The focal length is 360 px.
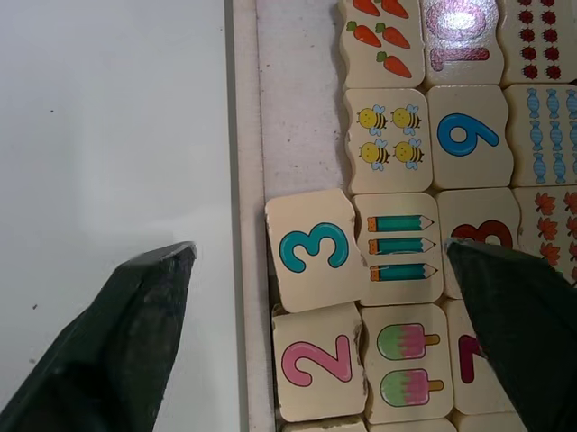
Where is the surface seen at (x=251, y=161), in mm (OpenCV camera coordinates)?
(-13, -18, 117)

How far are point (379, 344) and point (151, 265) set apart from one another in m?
0.08

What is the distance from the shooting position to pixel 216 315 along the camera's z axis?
0.11 meters

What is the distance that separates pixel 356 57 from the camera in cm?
12.1

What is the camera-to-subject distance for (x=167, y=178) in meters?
0.12

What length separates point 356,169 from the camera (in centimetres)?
11.8

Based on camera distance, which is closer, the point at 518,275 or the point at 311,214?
the point at 518,275

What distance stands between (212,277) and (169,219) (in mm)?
23

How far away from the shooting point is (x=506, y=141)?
4.79 inches

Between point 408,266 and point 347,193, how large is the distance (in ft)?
0.10

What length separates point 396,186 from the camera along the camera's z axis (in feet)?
0.39

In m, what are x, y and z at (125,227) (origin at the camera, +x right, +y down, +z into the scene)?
(-0.052, 0.004, 0.114)

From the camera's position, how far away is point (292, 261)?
110 mm

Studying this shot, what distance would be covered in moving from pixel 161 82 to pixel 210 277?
6.7 cm

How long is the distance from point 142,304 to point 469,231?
101 mm

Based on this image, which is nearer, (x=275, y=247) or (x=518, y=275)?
(x=518, y=275)

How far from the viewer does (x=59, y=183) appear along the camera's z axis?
11.4cm

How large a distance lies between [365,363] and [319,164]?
2.60 inches

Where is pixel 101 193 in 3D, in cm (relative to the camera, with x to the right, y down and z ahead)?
(-6.1, -0.7, 11.4)

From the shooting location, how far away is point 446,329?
114mm
